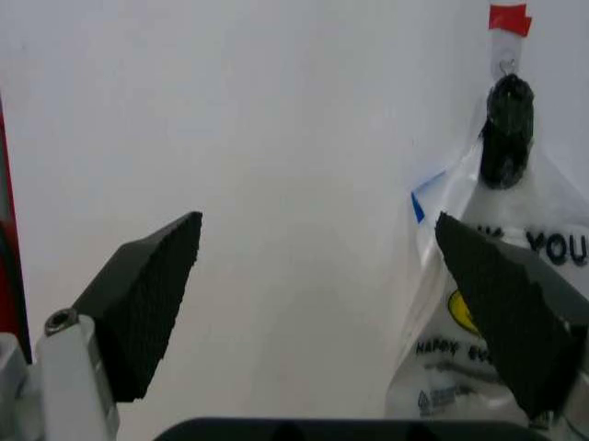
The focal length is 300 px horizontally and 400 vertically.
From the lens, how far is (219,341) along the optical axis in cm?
52.4

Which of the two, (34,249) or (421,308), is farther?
(34,249)

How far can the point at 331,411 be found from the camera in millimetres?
526

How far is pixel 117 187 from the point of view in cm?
50.2

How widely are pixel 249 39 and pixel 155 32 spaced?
15.1 cm

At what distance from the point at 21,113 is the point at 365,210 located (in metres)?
0.59

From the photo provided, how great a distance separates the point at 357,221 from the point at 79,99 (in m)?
0.48

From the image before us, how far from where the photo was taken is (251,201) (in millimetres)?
490

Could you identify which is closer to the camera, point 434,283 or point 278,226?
point 434,283

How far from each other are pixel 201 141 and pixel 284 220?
166 mm

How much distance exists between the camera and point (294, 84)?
1.520 ft

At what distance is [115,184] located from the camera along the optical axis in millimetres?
501

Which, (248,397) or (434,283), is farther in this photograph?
(248,397)

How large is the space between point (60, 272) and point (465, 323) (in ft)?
2.29

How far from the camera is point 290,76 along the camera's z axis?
1.517 ft

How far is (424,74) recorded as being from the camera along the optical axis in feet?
1.48

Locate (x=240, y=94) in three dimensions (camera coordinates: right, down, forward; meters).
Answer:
(-0.081, -0.152, 0.470)

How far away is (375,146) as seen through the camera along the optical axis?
468 millimetres

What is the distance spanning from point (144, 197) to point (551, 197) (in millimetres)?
634

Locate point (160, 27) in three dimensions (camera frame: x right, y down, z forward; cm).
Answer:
(-20.7, -23.1, 46.5)

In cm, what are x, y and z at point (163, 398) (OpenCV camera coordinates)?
(-23.6, 24.2, 54.4)
